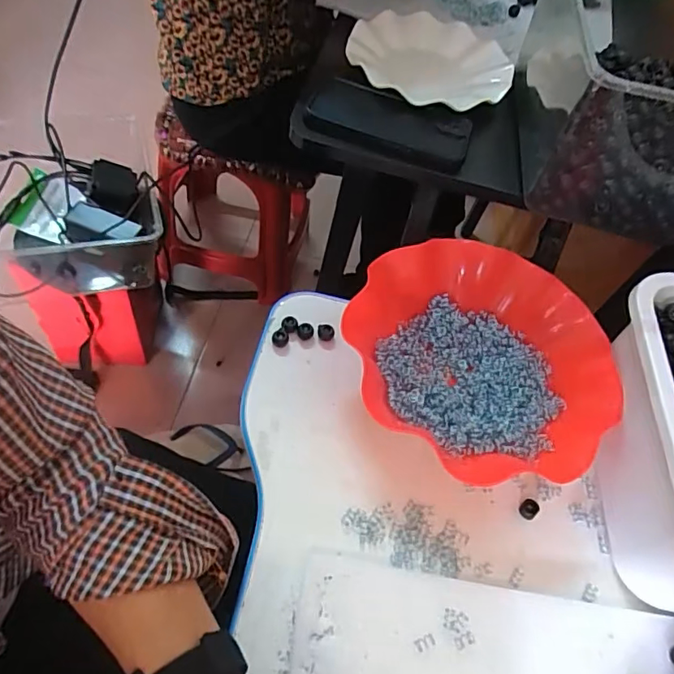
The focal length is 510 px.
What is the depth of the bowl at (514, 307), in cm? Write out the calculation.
Edge pixels: (342, 337), (608, 339)
Real span ≈ 23.5 cm
Apparent span = √((608 − 342)² + (339 − 337)²) = 266 px
Depth = focal length × real span / apparent span = 510 × 23.5 / 266 = 45.1 cm
